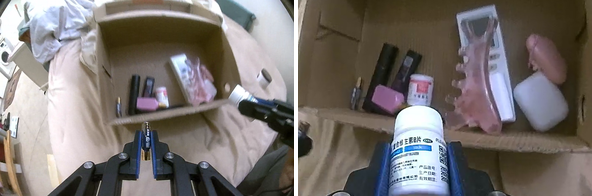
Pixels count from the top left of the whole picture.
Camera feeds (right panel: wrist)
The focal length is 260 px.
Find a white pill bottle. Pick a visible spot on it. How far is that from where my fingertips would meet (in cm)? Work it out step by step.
Where the fingertips would meet: at (421, 155), depth ≈ 12.9 cm
White pill bottle: at (419, 158), depth ≈ 10.5 cm
Ahead = object depth - fingertip depth = 10.5 - 12.9 = -2.4 cm
Right of the fingertips ≈ -0.1 cm
Down from the fingertips ≈ -0.5 cm
Straight-line distance = sqrt(ahead^2 + right^2 + down^2) = sqrt((-2.4)^2 + (-0.1)^2 + (-0.5)^2) = 2.5 cm
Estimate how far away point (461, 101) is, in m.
0.220
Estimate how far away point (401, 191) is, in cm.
9.5
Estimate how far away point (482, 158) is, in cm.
24.5
